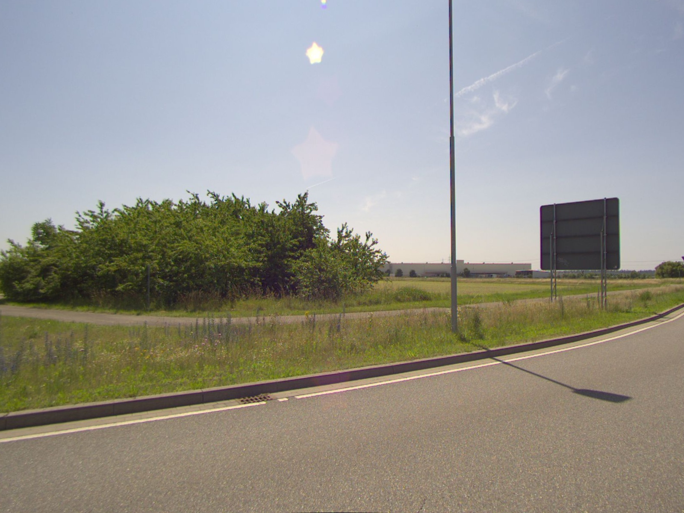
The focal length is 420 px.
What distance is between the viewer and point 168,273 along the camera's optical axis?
25.1 m

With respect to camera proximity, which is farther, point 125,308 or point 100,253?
point 100,253

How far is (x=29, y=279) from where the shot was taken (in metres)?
28.7

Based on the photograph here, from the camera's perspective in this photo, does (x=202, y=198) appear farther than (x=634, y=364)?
Yes

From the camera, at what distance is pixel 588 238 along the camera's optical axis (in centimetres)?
1901

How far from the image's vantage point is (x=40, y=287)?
27856 millimetres

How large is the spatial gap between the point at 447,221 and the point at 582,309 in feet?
28.3

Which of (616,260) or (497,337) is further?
(616,260)

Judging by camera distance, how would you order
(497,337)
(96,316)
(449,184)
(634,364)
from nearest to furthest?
(634,364) < (497,337) < (449,184) < (96,316)

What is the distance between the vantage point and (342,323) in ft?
37.1

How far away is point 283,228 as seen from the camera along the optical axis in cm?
2603

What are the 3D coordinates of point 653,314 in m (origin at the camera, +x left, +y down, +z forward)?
(-11.38, 2.04, 15.44)

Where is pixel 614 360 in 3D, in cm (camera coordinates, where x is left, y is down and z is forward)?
(-485, 178, 752)

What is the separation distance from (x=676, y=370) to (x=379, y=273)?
70.4ft

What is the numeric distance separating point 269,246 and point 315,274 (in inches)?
201

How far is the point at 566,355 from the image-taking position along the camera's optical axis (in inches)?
313

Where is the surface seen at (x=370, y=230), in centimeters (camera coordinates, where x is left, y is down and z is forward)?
(-187, -164, 2804)

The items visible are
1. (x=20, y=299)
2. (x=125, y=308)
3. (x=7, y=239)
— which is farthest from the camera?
(x=7, y=239)

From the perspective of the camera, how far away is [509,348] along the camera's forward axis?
28.3 ft

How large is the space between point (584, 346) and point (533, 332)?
4.24 ft

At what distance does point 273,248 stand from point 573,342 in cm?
1751

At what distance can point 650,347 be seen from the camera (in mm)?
8737

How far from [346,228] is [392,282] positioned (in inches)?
201
